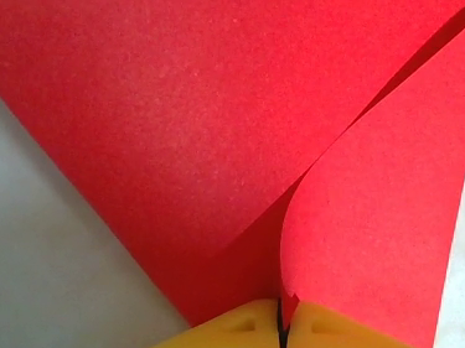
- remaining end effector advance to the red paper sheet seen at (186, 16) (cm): 0.8
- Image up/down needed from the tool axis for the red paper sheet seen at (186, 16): up
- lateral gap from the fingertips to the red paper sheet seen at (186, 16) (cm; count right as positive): -1.5
